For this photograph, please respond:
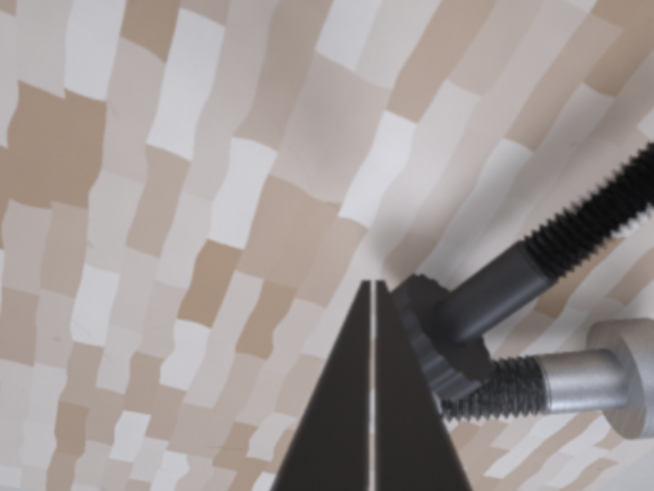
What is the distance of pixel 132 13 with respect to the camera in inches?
4.19

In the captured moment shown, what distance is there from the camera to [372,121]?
0.120 metres

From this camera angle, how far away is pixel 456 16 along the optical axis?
4.03 inches

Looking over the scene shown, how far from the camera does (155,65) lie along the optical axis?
114 mm

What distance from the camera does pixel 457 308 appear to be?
0.129 metres

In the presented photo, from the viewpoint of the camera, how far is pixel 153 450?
217 millimetres

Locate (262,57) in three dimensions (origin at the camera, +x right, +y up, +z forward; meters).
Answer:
(-0.016, 0.048, 0.111)

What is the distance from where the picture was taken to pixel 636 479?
228mm

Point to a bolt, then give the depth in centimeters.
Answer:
(538, 263), 11.7 centimeters

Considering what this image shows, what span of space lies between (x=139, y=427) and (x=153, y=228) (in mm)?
106

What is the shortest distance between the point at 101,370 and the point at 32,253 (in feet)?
0.186

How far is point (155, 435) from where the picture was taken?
8.28 inches

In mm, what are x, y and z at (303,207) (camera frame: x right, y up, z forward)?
(-7, 12, 137)
